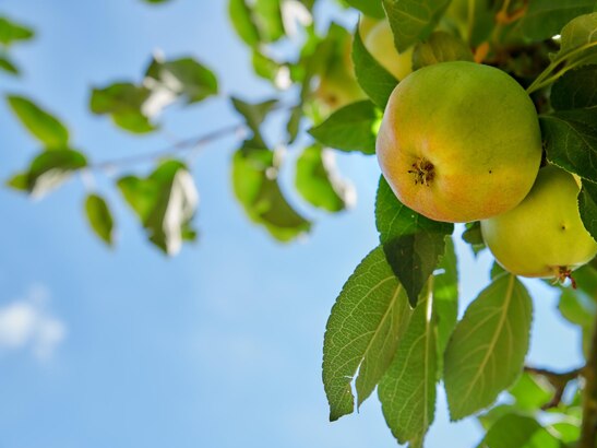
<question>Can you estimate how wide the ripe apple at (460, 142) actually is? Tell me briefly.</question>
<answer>About 65 millimetres across.</answer>
